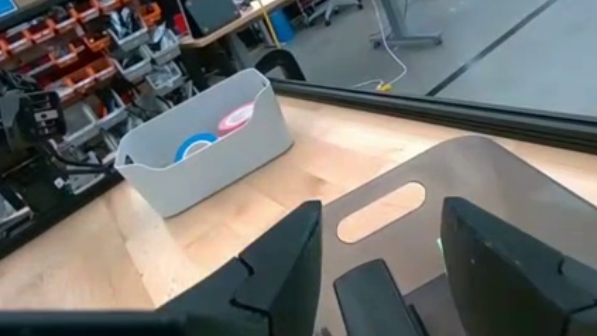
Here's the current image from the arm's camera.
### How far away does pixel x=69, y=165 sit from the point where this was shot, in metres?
Its depth is about 0.74m.

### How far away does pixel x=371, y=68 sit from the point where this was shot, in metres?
Its depth is about 3.19m.

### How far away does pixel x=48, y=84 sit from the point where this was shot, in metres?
Its depth is about 2.24m.

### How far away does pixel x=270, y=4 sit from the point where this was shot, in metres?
Its depth is about 2.38m.

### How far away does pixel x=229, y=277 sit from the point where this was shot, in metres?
Its depth is about 0.07m.

